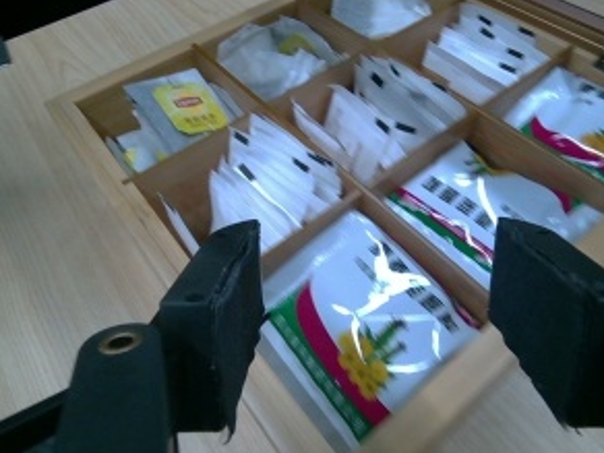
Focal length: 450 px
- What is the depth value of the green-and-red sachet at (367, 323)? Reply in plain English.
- It's roughly 15.1 cm from the lens.
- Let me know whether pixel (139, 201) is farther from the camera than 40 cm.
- No.
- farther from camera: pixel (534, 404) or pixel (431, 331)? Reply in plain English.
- My answer is pixel (534, 404).
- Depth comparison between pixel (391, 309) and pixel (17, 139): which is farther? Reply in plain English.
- Probably pixel (17, 139).
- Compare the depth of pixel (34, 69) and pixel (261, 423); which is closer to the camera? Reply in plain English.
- The nearer one is pixel (261, 423).
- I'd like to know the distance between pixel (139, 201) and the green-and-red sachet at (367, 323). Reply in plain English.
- About 10.4 cm.
